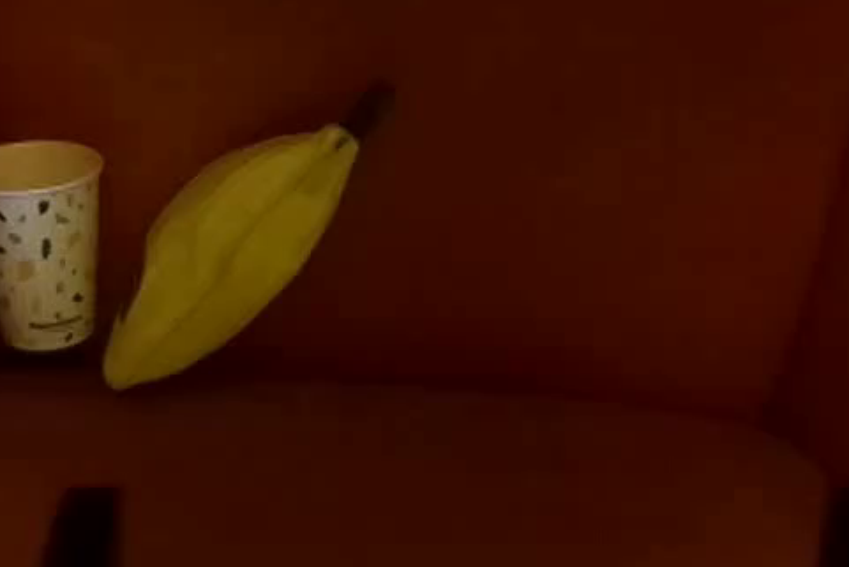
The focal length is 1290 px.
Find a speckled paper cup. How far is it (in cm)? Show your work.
Location: (39, 253)
Opposite edges: (29, 142), (29, 352)
Apparent span = 352 − 142 = 210 px
Actual span ≈ 13.0 cm
Depth = focal length × actual span / apparent span = 1290 × 13.0 / 210 = 79.9 cm
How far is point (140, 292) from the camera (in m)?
0.80
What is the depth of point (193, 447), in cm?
78.9
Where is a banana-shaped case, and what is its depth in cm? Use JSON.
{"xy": [232, 258], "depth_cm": 77.1}
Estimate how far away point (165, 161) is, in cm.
82.3
